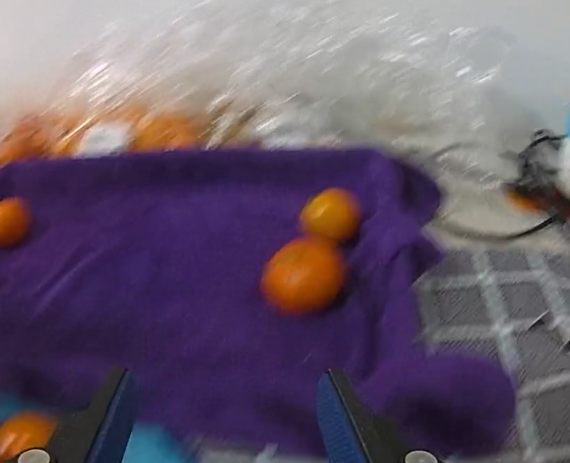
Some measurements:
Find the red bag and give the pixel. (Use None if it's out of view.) None
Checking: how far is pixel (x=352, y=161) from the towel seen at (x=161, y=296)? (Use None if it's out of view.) 166 mm
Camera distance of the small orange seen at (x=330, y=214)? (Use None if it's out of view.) 264 mm
